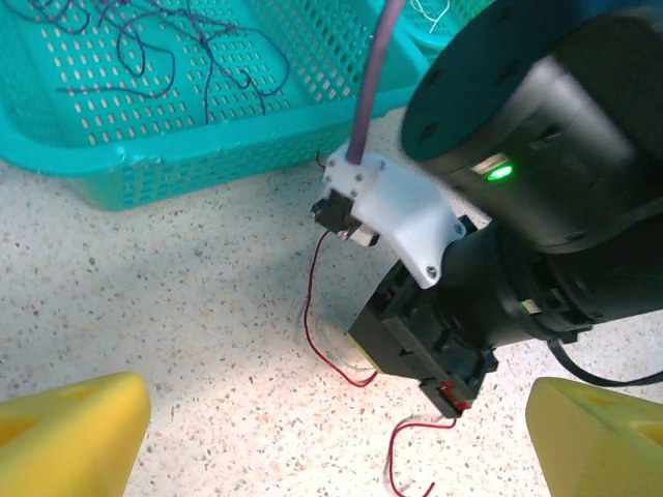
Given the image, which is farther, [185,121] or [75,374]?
[185,121]

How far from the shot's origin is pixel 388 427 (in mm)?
270

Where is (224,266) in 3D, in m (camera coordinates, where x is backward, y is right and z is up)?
(-0.280, -0.074, -0.013)

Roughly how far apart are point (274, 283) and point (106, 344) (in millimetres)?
110

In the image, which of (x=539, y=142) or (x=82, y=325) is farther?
(x=82, y=325)

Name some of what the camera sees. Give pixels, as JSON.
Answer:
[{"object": "red cable", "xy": [306, 313]}]

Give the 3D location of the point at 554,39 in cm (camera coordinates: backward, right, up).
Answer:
(-9.1, 5.1, 4.7)

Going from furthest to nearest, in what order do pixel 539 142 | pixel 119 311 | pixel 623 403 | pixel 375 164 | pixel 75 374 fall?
pixel 119 311
pixel 75 374
pixel 375 164
pixel 539 142
pixel 623 403

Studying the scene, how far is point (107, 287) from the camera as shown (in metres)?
0.247

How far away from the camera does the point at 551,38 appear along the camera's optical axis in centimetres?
9.1

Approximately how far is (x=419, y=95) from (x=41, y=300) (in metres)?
0.235

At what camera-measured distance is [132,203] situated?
0.258 m

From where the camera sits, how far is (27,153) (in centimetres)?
16.0

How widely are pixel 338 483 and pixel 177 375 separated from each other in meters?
0.117

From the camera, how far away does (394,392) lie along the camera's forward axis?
281mm

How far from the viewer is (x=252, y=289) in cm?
27.9

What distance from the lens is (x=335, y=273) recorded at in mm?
307
